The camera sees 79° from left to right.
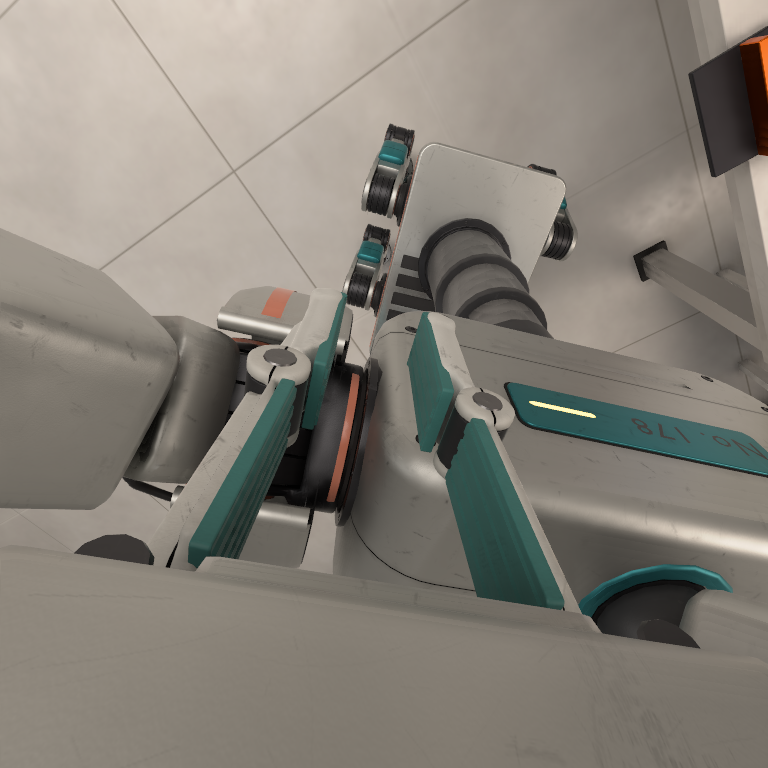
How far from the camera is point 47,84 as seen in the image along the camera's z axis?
1.299 m

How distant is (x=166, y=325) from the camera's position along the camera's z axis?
0.272 m

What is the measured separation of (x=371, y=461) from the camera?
286 mm

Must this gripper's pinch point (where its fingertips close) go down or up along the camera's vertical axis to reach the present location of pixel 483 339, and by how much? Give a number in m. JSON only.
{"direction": "up", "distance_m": 0.027}

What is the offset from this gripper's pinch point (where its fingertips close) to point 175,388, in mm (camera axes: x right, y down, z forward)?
(-112, 15, 84)

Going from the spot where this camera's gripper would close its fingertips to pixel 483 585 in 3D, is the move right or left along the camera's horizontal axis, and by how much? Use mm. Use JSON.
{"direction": "right", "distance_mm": 24}

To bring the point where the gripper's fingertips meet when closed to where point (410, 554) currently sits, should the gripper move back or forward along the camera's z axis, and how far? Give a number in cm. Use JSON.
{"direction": "forward", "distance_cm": 10.7}

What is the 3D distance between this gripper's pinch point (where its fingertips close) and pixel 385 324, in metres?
0.242

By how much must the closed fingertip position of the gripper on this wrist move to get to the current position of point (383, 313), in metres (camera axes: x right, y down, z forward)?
(0.001, -0.147, 0.883)

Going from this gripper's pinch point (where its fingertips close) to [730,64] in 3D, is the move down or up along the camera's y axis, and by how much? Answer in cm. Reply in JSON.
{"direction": "up", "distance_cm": 43.5}

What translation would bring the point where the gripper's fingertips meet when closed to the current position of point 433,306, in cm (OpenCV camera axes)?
(11.3, -16.0, 87.0)

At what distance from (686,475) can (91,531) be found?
256.5 cm

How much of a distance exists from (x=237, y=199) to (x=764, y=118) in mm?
1288

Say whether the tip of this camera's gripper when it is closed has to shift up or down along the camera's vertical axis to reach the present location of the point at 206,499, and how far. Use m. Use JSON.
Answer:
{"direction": "down", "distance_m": 0.033}

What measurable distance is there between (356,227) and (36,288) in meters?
1.388

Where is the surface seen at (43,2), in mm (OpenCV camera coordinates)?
(-881, -987, 1208)

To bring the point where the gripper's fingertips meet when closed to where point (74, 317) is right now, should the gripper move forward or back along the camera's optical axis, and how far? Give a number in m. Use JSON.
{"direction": "forward", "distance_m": 0.023}

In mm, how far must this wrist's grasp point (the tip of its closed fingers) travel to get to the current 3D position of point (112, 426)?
139

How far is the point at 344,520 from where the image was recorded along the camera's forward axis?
1.076ft

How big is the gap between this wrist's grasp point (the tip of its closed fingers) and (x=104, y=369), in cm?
12.6
